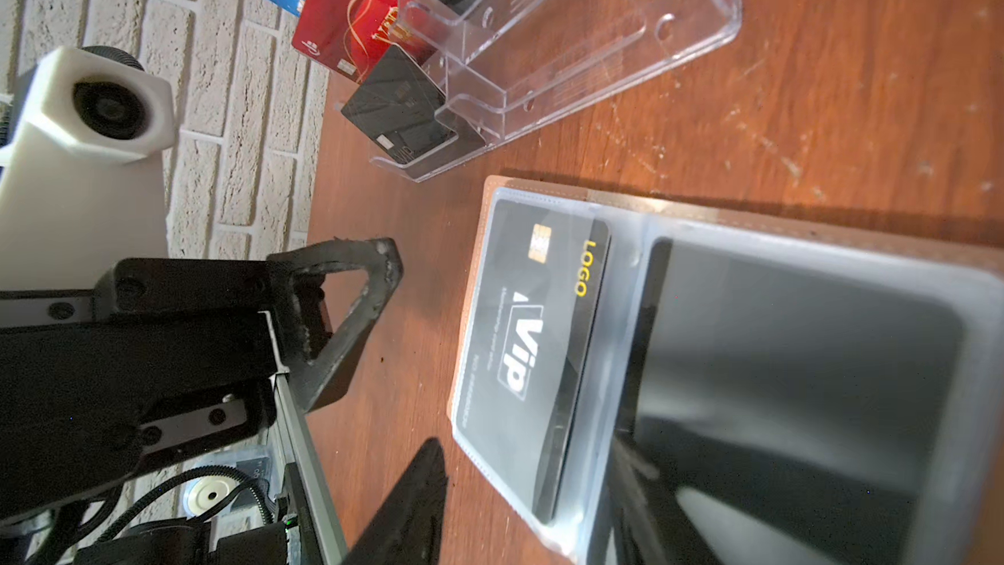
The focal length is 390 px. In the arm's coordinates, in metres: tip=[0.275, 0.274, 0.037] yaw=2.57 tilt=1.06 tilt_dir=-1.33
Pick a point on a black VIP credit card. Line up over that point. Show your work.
Black VIP credit card: pixel (544, 248)
Going straight down, the gripper lands at: (580, 441)
Gap right in the picture: about -0.014 m
Gap up in the picture: about 0.052 m
Picture right, in the arm's axes = (cos(yaw), sin(yaw)) = (cos(2.57), sin(2.57)) = (-0.841, 0.541)
Picture up, in the arm's axes = (-sin(yaw), cos(yaw)) = (-0.541, -0.841)
Move = gap right * picture right + gap up * picture up = -0.014 * (-0.841, 0.541) + 0.052 * (-0.541, -0.841) = (-0.016, -0.051) m
Target = tip + move = (0.275, 0.274) + (-0.016, -0.051) = (0.259, 0.223) m
Distance to move = sqrt((-0.016)^2 + (-0.051)^2) = 0.053 m
Lined up before the move (within 0.02 m)? 0.053 >= 0.02, so no
